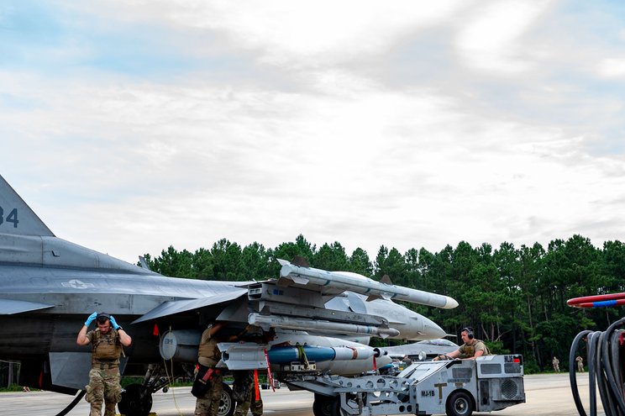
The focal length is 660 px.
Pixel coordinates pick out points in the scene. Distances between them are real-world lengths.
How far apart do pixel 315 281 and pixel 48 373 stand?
17.3ft

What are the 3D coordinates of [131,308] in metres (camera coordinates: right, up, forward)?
(-3.56, -1.99, 12.69)

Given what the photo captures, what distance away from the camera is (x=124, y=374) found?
45.4 feet

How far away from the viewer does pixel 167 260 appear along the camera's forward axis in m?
77.7

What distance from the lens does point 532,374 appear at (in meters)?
52.3

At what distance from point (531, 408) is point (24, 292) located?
34.6 feet

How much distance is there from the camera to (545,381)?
105ft

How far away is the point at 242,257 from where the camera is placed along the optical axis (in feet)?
237

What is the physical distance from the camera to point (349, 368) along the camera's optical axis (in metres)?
14.2

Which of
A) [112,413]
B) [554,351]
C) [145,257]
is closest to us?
[112,413]

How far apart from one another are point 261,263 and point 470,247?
84.5 ft

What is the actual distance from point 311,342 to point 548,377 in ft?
94.6

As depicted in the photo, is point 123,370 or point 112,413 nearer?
point 112,413

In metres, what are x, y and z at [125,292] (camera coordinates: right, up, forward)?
(-3.69, -1.68, 12.74)

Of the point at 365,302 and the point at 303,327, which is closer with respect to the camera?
the point at 303,327

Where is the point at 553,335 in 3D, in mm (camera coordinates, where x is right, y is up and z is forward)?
(25134, -13431, 68986)

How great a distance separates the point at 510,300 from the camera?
68.2 metres

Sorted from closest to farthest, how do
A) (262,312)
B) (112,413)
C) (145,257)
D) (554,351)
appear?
(112,413)
(262,312)
(145,257)
(554,351)

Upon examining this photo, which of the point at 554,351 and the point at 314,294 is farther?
the point at 554,351

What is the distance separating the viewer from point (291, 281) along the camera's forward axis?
41.3 feet

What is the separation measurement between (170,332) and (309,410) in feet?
15.8

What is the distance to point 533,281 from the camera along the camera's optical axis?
7506 cm

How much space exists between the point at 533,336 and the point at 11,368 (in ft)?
175
